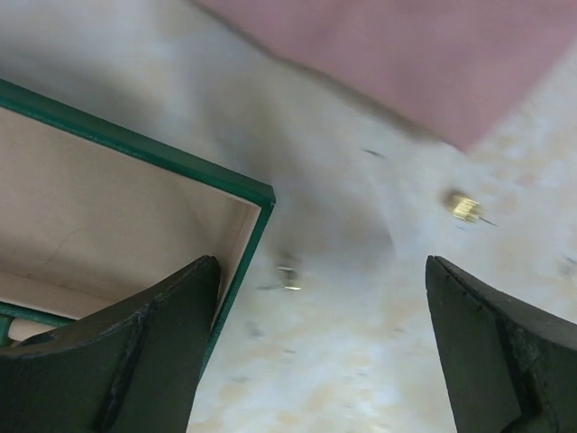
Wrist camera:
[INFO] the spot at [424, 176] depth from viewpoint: 15.7 cm
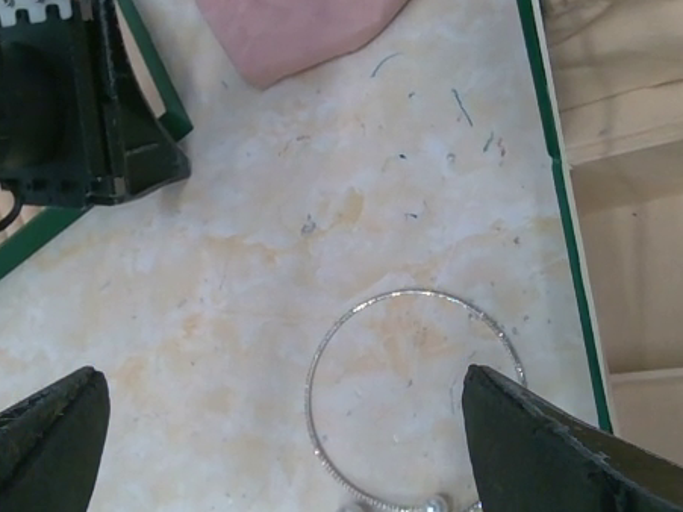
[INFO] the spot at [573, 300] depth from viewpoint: 29.8 cm
